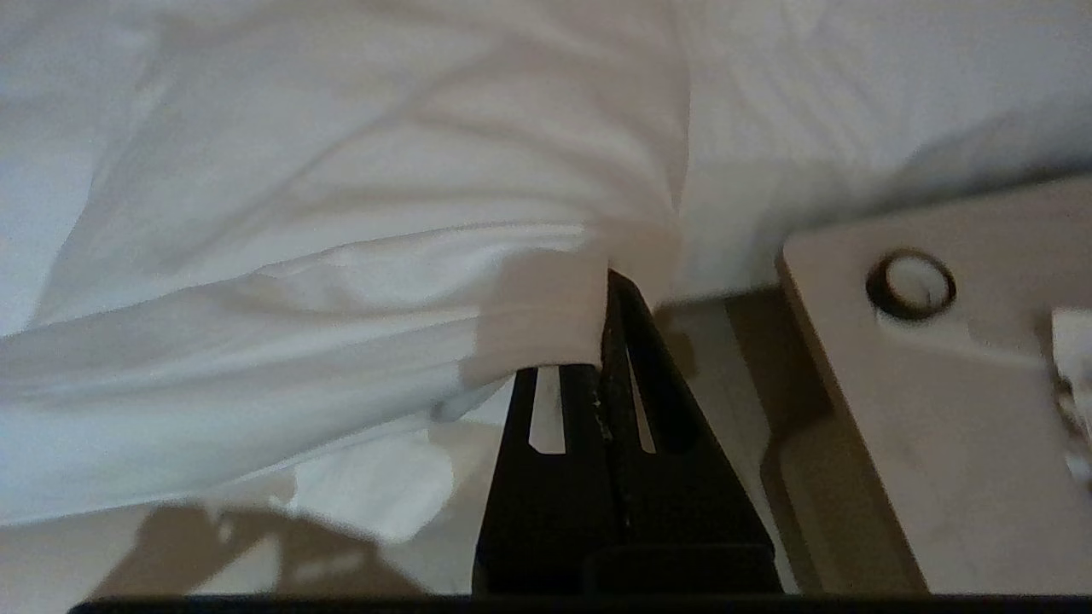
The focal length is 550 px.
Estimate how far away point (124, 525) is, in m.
0.841
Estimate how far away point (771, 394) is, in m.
0.898
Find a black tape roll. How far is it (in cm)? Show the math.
Pixel: (911, 282)
Opposite edges: (873, 267), (950, 305)
Span in the image = √((950 − 873)² + (305 − 267)²) = 86 px
Physical span ≈ 6.6 cm
Depth = focal length × physical span ÷ span in the image = 550 × 6.6 ÷ 86 = 42.2 cm
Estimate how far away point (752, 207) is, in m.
0.475
